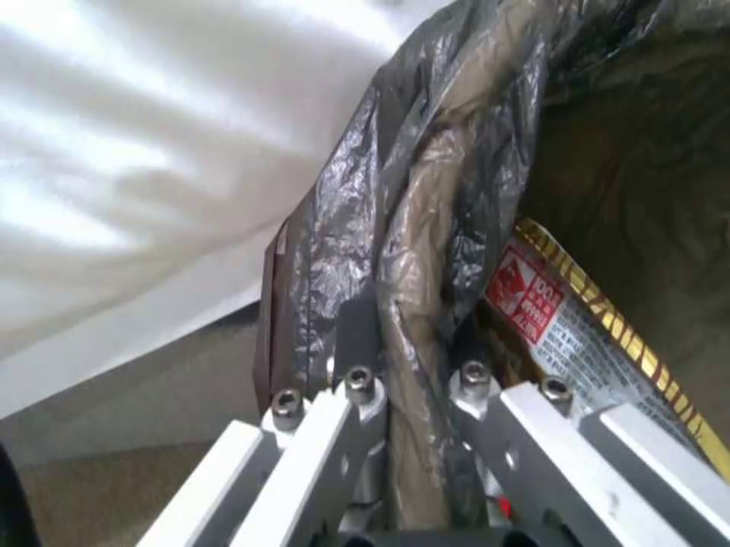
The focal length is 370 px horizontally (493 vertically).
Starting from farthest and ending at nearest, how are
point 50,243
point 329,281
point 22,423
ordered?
point 22,423, point 50,243, point 329,281

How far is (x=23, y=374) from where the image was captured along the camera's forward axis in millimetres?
232

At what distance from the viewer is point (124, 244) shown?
201 mm

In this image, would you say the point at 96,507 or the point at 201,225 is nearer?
the point at 201,225

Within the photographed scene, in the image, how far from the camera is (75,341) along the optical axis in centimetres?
23.3

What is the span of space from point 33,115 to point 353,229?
5.14 inches

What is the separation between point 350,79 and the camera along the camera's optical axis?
19.0 cm

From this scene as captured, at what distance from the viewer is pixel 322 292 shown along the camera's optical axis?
140 millimetres

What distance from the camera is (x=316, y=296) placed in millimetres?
140

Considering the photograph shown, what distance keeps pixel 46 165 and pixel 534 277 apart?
8.95 inches

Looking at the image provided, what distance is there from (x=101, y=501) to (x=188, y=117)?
466mm

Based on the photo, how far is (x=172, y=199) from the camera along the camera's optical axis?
194 millimetres

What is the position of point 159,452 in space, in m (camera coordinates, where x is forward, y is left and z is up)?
(0.491, 0.273, -0.177)

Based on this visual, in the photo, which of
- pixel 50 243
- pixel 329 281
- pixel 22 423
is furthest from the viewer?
pixel 22 423

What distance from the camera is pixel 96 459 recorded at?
48.4 centimetres

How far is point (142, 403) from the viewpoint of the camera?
16.75 inches

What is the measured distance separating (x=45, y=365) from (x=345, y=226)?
225 mm

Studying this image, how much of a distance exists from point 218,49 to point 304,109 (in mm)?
45

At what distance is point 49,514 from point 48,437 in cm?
7.0

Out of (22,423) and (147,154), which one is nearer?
(147,154)

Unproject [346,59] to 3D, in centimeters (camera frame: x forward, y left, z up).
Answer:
(18.4, 0.8, 8.1)

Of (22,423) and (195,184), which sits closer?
(195,184)

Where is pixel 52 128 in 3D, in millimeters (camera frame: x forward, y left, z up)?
(149, 127, 45)
